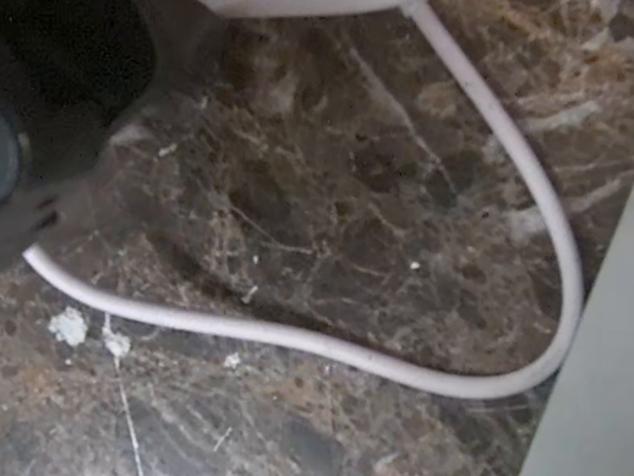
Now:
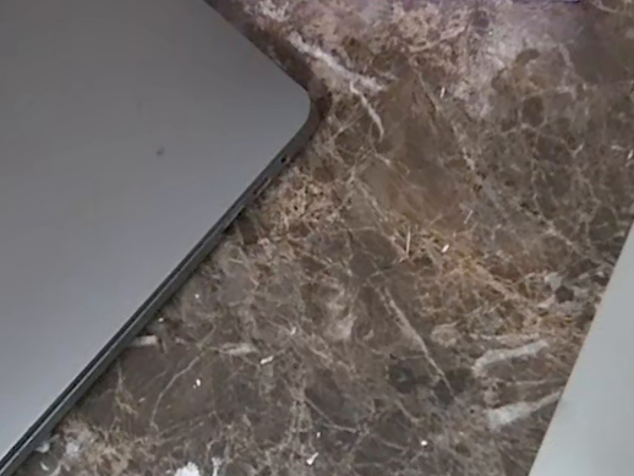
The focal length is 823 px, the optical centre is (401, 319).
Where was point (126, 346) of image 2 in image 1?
out of view
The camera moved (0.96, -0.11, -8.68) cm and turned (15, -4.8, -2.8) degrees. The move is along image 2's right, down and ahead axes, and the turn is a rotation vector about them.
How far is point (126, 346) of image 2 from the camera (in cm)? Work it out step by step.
In image 1: out of view, so can't triangulate
Depth: about 29.6 cm
